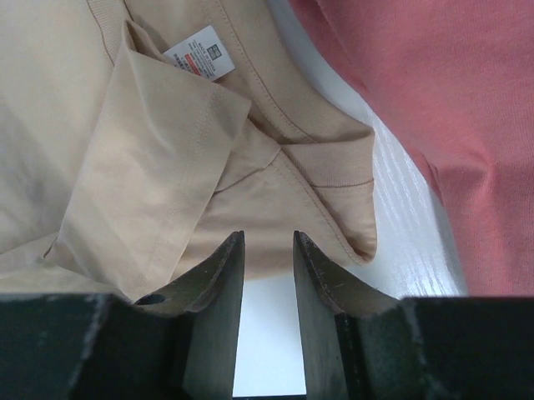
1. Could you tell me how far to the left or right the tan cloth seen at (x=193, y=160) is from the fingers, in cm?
Measured left/right from the fingertips, the tan cloth seen at (x=193, y=160) sits 4.5cm left.
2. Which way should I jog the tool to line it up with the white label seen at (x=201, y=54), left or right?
In this image, the white label seen at (x=201, y=54) sits on the gripper's left.
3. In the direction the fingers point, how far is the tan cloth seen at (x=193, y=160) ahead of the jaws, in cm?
Measured along the approach axis, the fingertips are short of the tan cloth seen at (x=193, y=160) by 5.6cm.
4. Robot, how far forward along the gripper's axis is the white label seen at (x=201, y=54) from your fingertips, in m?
The gripper's remaining advance to be level with the white label seen at (x=201, y=54) is 0.086m.
